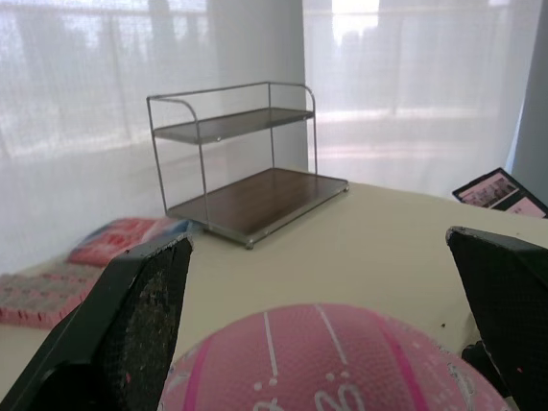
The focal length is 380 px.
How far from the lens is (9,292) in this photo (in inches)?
16.69

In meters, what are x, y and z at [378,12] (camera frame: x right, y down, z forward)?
(0.259, -0.478, 0.923)

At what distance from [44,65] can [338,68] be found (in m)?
0.653

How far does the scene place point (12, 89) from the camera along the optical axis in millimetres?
523

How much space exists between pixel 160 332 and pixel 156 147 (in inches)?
24.96

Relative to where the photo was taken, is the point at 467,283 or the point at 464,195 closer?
the point at 467,283

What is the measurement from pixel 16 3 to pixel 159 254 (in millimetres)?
593

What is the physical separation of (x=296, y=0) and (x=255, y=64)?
192mm

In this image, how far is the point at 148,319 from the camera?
7.3cm

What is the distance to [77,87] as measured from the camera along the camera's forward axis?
0.584m

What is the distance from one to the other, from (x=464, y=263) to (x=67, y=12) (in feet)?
2.096

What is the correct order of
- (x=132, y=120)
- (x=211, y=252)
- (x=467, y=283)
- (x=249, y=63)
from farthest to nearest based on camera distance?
(x=249, y=63) > (x=132, y=120) > (x=211, y=252) > (x=467, y=283)

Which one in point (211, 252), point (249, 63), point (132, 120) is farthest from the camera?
point (249, 63)

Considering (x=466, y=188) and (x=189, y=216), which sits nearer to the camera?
(x=189, y=216)

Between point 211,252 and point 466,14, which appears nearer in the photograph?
point 211,252

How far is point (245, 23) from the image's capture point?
2.586ft

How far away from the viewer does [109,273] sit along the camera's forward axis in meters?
0.072

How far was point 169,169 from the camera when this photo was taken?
0.688 meters

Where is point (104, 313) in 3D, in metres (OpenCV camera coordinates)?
(-0.027, 0.017, 0.062)

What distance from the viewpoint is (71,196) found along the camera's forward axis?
60.3cm

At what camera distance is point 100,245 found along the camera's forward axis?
0.498 metres

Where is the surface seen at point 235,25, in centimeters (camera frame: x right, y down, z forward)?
(-7.8, -36.7, 77.2)

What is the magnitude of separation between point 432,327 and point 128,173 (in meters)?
0.539
